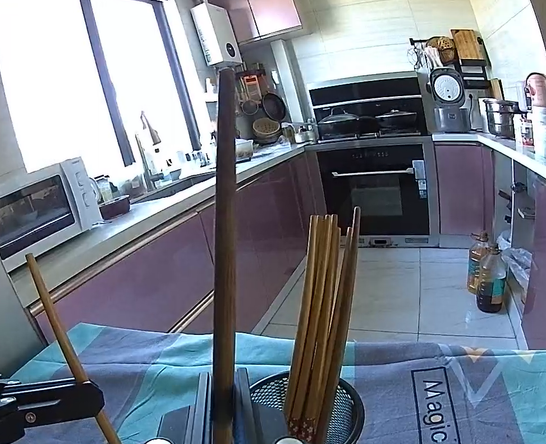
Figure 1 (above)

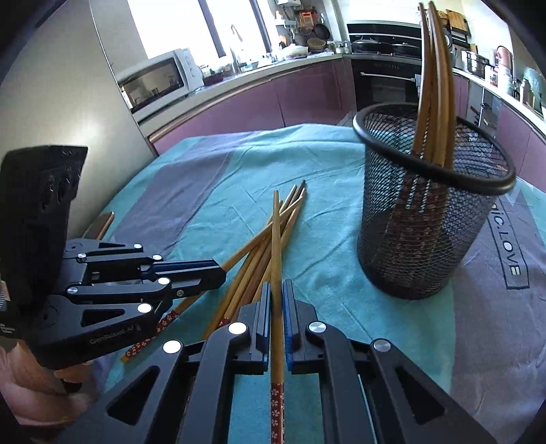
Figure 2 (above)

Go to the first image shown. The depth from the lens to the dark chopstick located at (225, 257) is 3 inches.
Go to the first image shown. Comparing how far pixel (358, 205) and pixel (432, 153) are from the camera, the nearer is pixel (432, 153).
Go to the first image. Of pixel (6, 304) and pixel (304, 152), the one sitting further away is pixel (304, 152).
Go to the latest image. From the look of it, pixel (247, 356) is 3 inches from the camera.
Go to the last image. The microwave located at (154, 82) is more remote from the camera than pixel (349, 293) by 17 inches.
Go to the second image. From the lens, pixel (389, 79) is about 53 inches away.
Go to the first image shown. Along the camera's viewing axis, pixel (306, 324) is 8 inches out.
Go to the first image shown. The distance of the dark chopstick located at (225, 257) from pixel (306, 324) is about 6 inches.
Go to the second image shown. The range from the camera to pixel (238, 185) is 9 inches.
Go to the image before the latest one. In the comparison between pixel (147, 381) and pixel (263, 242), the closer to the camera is pixel (147, 381).
